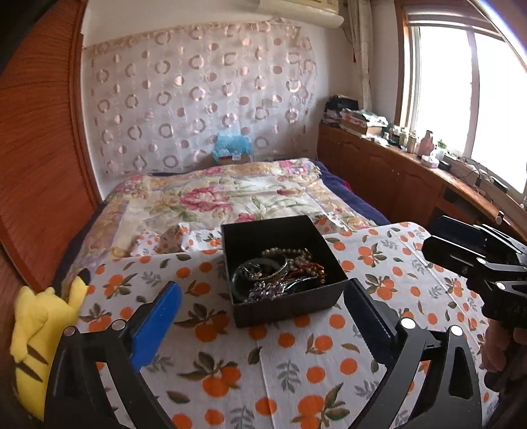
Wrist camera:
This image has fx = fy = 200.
The real-world distance between the orange-print cloth seen at 304,371 and the floral quilt seen at 145,212 is approximately 101 centimeters.
The width across the black box seen at 244,242 works out to 14 centimeters.
In this image, the depth of the orange-print cloth seen at 304,371 is roughly 17 centimeters.
The distance between the lens and the floral quilt seen at 145,212 is 91 centimeters.
